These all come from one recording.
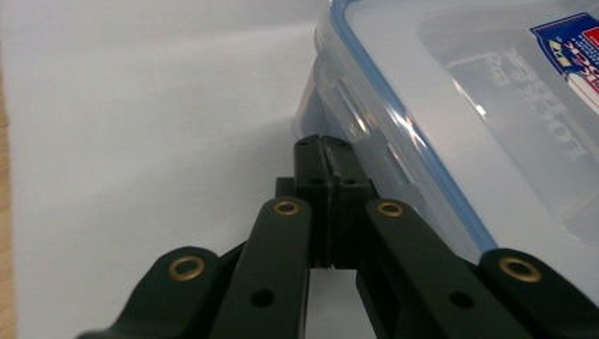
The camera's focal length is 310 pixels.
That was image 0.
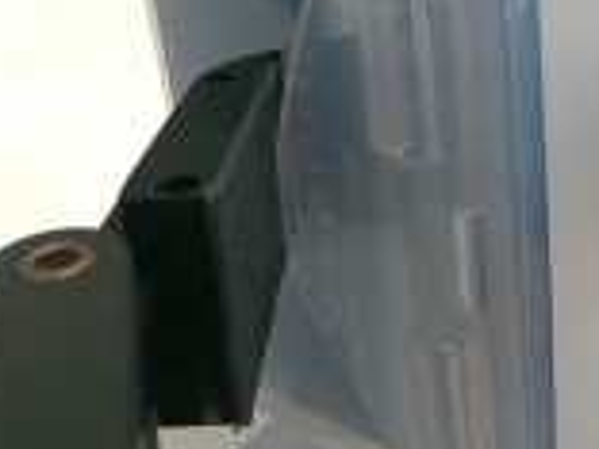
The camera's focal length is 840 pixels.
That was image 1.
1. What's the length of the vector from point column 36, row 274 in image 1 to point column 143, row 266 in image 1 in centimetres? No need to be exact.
1
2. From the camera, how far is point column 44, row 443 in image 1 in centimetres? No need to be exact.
6
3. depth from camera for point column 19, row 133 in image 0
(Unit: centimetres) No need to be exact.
13
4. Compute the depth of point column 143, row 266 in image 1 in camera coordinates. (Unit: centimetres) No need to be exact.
8
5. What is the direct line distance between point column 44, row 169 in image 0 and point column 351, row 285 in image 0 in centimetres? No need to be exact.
14
